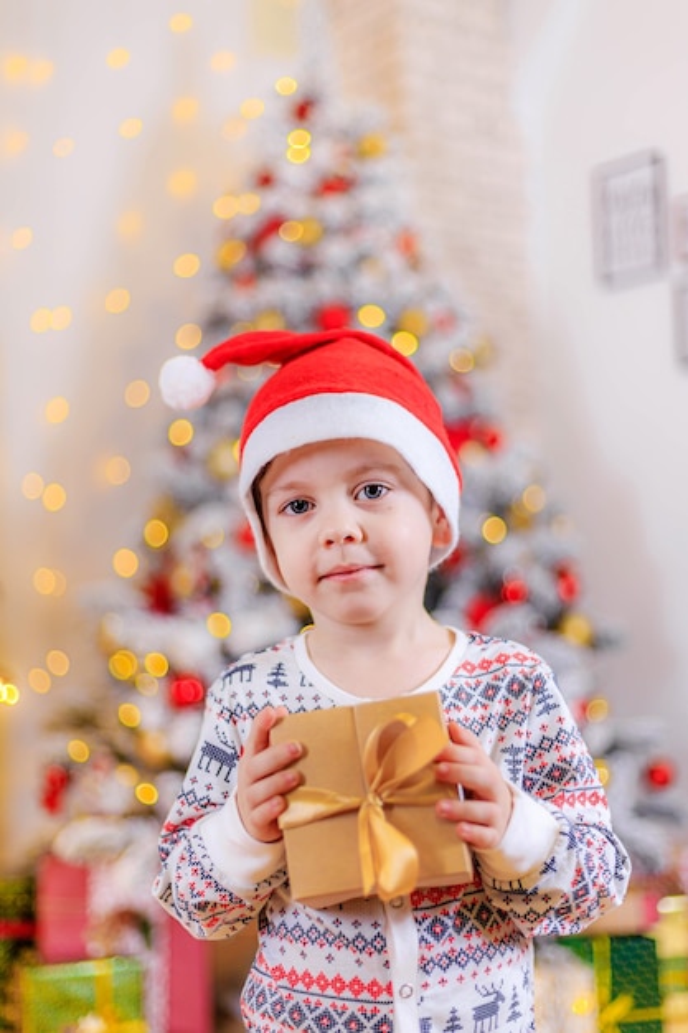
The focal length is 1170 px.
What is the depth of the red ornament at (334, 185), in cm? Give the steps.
Endpoints: (317, 188), (353, 183)
True span ≈ 8.6 cm
Span in the image = √((353 - 317)² + (188 - 183)²) = 36 px
Depth = focal length × true span / span in the image = 1170 × 8.6 / 36 = 279.5 cm
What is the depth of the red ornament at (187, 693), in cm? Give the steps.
Endpoints: (168, 691), (205, 691)
True span ≈ 7.4 cm
Span in the image = 205 - 168 = 37 px
Depth = focal length × true span / span in the image = 1170 × 7.4 / 37 = 234.0 cm
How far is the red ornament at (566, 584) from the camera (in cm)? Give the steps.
Endpoints: (564, 565), (571, 602)
True span ≈ 8.7 cm
Span in the image = √((571 - 564)² + (602 - 565)²) = 38 px
Depth = focal length × true span / span in the image = 1170 × 8.7 / 38 = 267.9 cm
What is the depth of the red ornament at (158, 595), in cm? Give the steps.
Endpoints: (153, 573), (167, 614)
True span ≈ 10.0 cm
Span in the image = √((167 - 153)² + (614 - 573)²) = 43 px
Depth = focal length × true span / span in the image = 1170 × 10.0 / 43 = 272.1 cm
